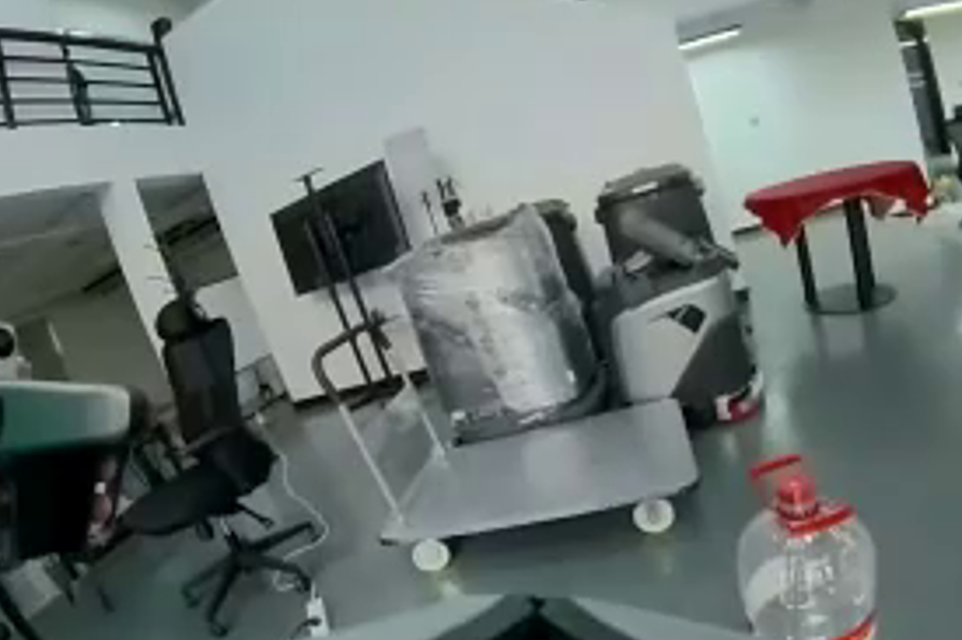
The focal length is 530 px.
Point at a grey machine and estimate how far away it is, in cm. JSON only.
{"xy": [669, 313], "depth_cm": 200.8}
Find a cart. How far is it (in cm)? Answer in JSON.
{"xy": [446, 494], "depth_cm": 190.5}
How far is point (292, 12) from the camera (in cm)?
349.4
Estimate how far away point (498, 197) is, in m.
3.605
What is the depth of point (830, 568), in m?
0.777
